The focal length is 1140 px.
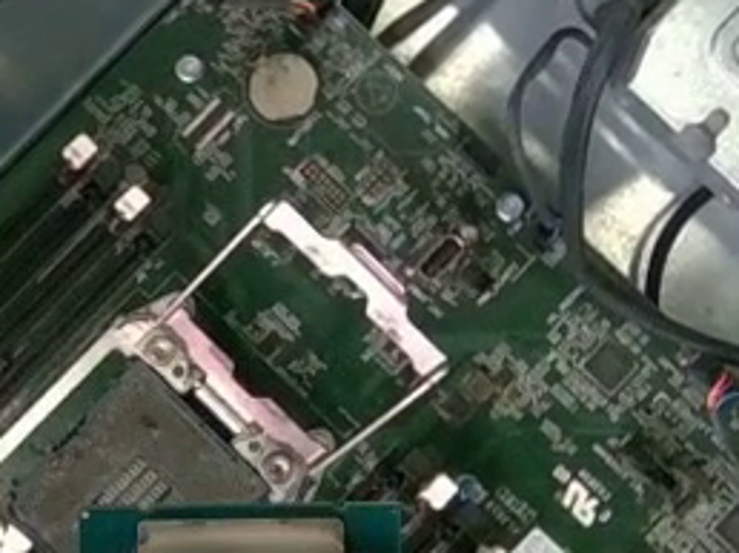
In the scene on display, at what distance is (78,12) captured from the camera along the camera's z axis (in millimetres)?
257

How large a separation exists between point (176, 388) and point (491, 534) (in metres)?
0.098

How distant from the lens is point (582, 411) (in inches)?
13.44

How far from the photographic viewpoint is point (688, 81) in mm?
261

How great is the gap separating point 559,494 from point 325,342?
0.079 meters

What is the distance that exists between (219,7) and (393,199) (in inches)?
2.98

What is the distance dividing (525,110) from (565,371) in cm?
7.9

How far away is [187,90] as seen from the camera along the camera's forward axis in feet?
1.068

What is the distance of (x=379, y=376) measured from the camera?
33.3 cm

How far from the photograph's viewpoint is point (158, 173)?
324mm

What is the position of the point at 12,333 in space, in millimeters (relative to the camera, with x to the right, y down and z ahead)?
(-101, 17, 314)

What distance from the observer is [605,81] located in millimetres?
275

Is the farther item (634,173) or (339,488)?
(634,173)

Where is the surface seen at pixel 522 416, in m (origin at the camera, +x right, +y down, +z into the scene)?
(0.042, 0.039, 0.339)

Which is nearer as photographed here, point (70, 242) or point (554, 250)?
point (70, 242)

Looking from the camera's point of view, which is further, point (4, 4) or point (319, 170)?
point (319, 170)

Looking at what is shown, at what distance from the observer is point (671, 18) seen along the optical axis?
260 mm

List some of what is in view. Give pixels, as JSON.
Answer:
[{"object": "cpu cover", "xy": [362, 282]}]
